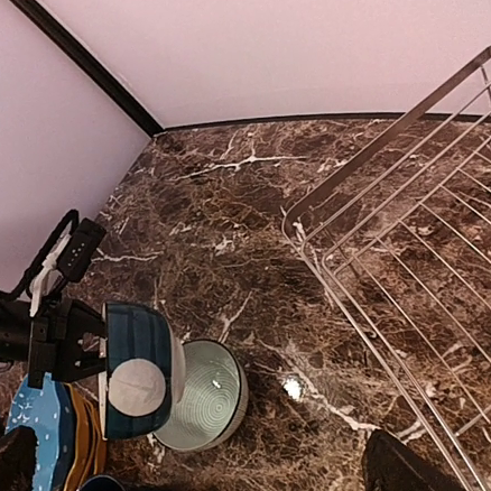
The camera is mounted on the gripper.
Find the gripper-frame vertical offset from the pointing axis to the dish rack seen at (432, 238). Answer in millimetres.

The gripper should go 36 millimeters down.

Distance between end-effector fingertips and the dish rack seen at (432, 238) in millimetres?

344 millimeters in a straight line.

